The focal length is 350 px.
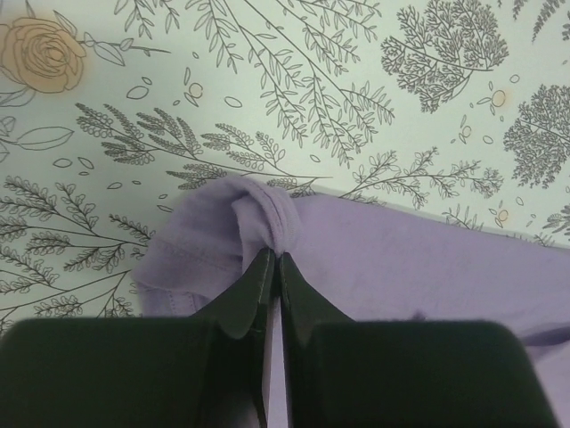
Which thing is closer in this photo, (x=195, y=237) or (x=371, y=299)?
(x=195, y=237)

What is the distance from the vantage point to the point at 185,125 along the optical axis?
0.495 ft

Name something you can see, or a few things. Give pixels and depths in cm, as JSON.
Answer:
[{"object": "gathered fabric", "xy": [263, 219], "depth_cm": 15.2}, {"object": "printed cover", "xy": [267, 89], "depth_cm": 15.6}]

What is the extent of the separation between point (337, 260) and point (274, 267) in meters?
0.07

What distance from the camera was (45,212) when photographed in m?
0.14

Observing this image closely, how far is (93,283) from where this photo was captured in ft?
0.52

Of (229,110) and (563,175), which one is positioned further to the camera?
(563,175)

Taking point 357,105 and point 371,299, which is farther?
point 371,299

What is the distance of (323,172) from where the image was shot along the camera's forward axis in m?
0.17

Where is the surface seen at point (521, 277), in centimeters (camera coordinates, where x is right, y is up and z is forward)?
(16.0, -4.0, 22.7)

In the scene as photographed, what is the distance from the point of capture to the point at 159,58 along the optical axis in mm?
141

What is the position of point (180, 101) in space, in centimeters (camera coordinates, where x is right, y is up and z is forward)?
(-4.1, 4.9, 14.8)

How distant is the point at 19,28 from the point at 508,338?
0.17m

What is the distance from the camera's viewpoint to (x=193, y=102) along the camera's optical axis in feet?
0.49

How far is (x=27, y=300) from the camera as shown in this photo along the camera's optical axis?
153 millimetres

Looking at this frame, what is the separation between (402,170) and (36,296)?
0.613ft

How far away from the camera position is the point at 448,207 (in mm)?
203
